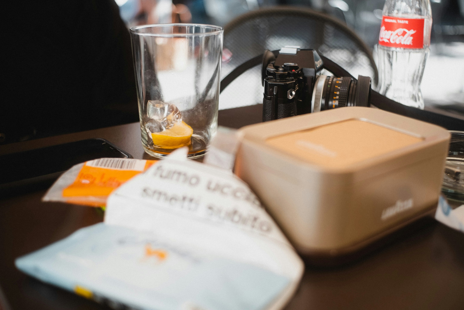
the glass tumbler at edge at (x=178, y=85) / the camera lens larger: glass tumbler at edge
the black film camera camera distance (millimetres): 579
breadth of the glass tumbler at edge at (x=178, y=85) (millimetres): 79
